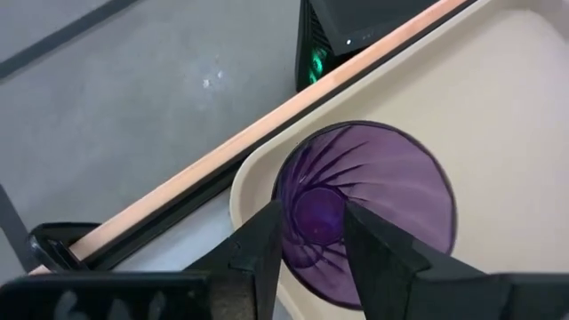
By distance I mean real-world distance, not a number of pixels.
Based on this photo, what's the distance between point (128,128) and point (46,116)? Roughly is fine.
0.4 m

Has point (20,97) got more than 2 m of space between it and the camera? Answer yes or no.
No

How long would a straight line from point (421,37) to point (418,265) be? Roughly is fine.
0.3 m

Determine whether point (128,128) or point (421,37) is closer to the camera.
Point (421,37)

